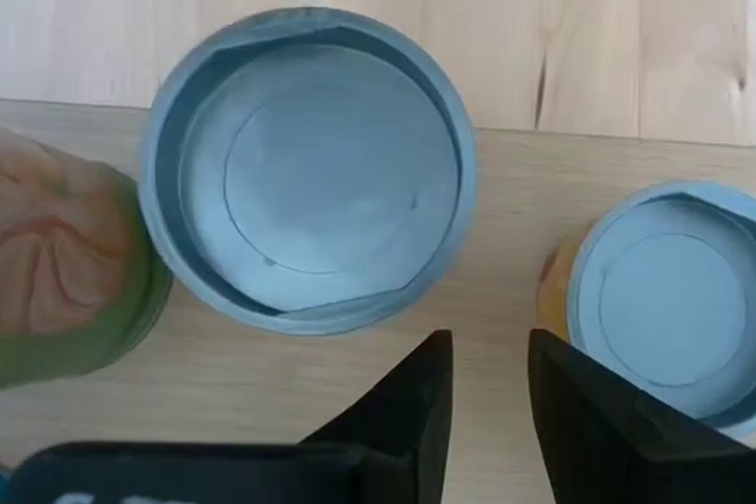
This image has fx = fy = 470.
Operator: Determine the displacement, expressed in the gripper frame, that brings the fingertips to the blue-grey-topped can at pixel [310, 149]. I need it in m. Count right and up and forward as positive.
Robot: (-0.038, +0.045, +0.002)
